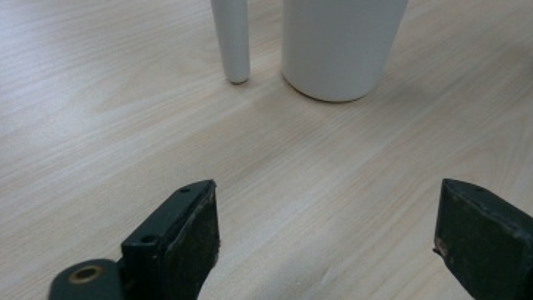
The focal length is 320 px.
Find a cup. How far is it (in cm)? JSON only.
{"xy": [341, 44], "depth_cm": 17.6}
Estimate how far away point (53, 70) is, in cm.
20.9
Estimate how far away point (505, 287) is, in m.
0.070
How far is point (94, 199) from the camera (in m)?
0.155
